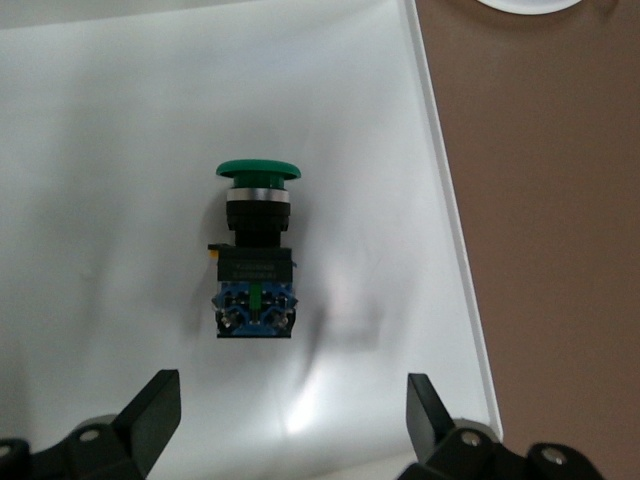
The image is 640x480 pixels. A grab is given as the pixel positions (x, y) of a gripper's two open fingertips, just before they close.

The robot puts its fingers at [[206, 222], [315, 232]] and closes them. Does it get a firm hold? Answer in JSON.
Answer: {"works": true}

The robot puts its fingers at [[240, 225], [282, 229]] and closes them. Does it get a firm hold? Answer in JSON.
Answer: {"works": false, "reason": "too_narrow"}

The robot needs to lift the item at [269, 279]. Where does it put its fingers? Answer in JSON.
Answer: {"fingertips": [[191, 249], [313, 254]]}

